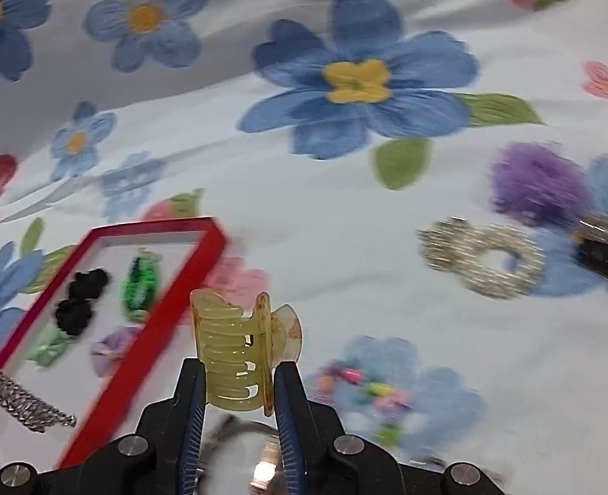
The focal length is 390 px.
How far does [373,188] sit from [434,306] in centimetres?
12.3

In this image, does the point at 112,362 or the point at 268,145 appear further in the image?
the point at 268,145

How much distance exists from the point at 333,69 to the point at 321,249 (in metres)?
0.26

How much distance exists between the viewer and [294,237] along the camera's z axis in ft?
1.02

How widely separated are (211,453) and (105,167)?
0.44m

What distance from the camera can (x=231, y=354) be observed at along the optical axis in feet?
0.39

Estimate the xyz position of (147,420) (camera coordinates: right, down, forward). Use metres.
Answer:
(-0.036, 0.042, 0.082)

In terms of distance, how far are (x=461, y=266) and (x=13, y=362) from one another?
1.437 feet

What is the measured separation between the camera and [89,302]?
354 millimetres

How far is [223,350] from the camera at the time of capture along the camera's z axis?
120mm

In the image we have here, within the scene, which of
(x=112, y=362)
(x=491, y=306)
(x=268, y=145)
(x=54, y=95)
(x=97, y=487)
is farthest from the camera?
(x=54, y=95)

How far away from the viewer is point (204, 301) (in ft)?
0.42

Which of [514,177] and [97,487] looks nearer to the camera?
[97,487]

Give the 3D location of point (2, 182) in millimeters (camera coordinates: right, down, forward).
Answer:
(-580, -140, 590)

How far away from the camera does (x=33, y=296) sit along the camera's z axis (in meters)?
0.40

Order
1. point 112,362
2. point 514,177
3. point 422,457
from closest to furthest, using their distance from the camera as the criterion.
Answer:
point 422,457 → point 514,177 → point 112,362

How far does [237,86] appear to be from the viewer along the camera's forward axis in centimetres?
48.0

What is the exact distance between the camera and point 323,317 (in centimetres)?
25.3

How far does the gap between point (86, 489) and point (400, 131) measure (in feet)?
1.22

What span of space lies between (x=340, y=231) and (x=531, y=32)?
14.62 inches

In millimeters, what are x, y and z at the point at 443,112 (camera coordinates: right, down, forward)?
(143, -134, 360)

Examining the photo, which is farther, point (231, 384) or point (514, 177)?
point (514, 177)

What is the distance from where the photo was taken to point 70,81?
0.49m
